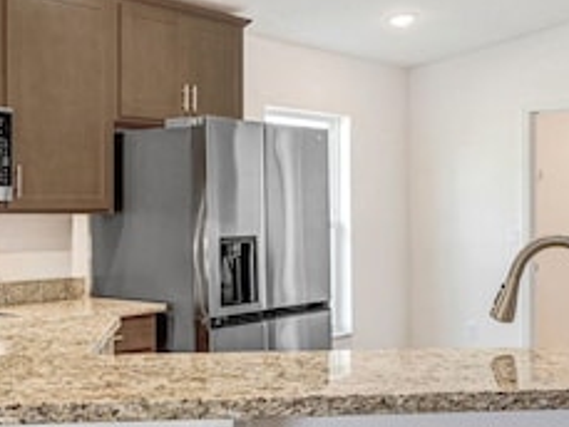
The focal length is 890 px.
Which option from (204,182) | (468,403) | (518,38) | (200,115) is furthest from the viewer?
(518,38)

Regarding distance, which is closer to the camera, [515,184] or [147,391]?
[147,391]

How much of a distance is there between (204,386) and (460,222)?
5.02 meters

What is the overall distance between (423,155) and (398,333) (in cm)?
127

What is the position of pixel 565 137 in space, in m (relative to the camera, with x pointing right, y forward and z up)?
(2.02, 6.27, 0.54)

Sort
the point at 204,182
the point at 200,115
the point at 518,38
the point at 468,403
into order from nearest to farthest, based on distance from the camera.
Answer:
the point at 468,403 → the point at 204,182 → the point at 200,115 → the point at 518,38

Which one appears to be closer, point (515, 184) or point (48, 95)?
point (48, 95)

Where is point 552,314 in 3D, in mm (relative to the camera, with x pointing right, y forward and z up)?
(1991, 6473, -744)

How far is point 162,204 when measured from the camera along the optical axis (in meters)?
3.93

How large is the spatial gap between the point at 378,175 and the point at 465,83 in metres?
0.86

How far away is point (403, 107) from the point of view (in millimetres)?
6313

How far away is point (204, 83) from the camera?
4510 mm

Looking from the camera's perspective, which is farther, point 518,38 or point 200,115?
point 518,38

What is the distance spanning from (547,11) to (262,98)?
1.77 metres

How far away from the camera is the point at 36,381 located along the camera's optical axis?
124 cm

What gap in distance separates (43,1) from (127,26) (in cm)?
45

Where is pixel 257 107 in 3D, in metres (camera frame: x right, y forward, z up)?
(-0.15, 5.14, 0.61)

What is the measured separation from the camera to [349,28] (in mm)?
5134

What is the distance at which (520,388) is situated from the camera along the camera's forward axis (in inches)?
45.7

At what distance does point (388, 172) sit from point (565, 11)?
1617 mm

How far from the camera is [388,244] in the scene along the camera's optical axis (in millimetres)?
6159

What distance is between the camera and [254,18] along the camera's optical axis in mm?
4811

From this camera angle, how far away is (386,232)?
613 cm
